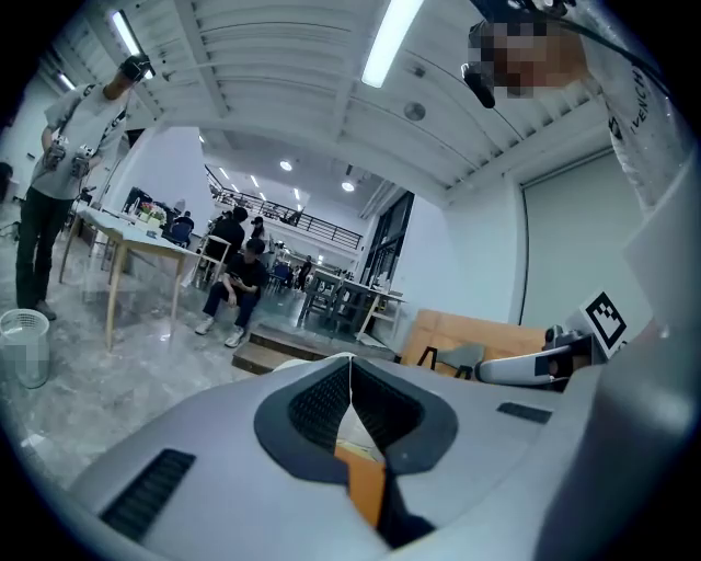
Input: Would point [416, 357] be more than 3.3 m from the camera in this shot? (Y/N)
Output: N
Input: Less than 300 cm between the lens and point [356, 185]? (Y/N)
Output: N
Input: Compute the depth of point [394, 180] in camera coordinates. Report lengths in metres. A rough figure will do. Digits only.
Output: 2.16
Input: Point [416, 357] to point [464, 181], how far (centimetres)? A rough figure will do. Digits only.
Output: 243
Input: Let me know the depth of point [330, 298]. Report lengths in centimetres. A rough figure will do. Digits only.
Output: 235
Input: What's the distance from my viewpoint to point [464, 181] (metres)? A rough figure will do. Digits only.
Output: 1.84
